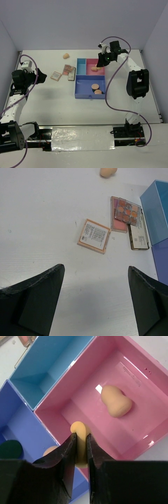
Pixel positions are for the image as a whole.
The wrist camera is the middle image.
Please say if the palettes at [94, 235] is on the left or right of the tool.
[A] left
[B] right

A

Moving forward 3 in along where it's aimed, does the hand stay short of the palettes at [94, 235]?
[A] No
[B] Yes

B

